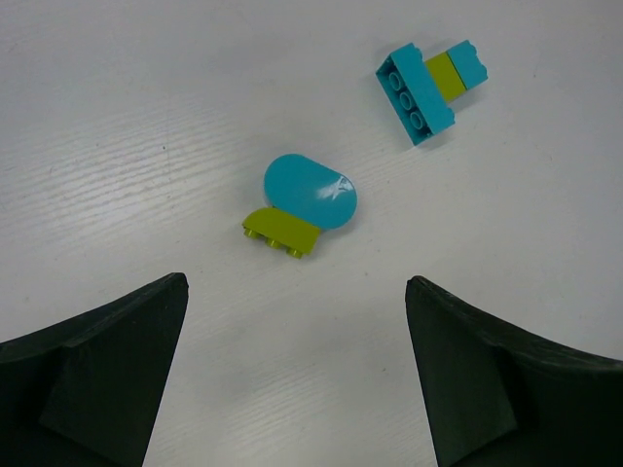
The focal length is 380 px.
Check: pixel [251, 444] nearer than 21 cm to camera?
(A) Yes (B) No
B
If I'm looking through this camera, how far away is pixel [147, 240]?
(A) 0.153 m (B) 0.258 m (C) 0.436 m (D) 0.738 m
B
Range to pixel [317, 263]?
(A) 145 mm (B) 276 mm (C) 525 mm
B
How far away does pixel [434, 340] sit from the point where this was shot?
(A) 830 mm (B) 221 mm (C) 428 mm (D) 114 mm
D
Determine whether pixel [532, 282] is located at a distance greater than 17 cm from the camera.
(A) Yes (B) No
A
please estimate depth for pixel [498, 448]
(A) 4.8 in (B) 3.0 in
B
